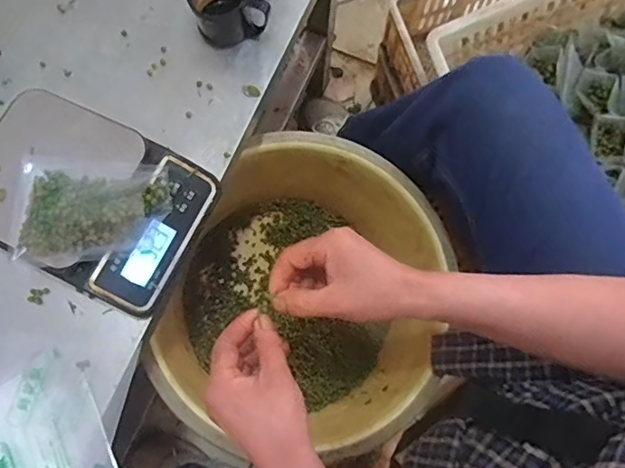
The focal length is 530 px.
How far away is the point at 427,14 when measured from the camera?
2.988ft

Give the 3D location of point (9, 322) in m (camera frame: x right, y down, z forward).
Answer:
(-0.286, 0.083, 0.490)

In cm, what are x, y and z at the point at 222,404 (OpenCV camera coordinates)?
(-6.8, 12.8, 39.9)

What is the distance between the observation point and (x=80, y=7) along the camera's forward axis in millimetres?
595

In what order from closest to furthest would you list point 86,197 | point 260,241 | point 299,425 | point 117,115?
1. point 299,425
2. point 86,197
3. point 117,115
4. point 260,241

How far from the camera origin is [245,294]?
0.737 metres

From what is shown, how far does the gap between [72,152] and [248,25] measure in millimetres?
231

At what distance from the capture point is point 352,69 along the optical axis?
3.623 feet

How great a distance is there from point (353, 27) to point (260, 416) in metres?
0.979

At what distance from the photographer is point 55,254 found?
44.9 centimetres

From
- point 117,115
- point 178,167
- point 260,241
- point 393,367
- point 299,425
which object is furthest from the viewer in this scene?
point 260,241

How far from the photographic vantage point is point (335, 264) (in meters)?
0.425

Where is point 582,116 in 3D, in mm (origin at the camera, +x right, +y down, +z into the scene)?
(394, -173, 792)

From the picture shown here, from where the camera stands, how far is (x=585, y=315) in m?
0.389

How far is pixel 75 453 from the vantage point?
451mm

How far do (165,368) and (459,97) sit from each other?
417 millimetres

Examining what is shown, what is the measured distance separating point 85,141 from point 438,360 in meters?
0.426

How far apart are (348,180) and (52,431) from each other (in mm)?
432

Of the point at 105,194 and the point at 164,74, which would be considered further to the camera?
the point at 164,74

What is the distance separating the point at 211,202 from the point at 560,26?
0.612 metres

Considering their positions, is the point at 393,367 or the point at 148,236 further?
the point at 393,367

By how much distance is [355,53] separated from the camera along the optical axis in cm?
111.6

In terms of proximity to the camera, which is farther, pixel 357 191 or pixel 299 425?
pixel 357 191
